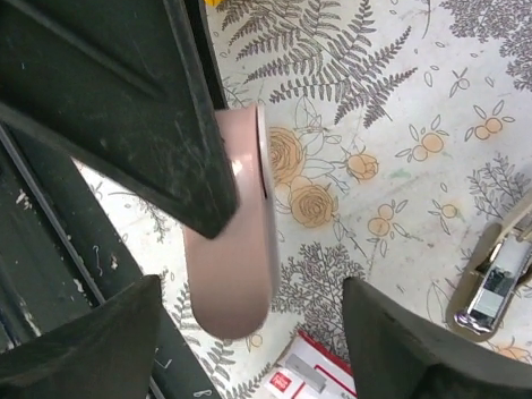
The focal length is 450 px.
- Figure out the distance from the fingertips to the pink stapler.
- 3 centimeters
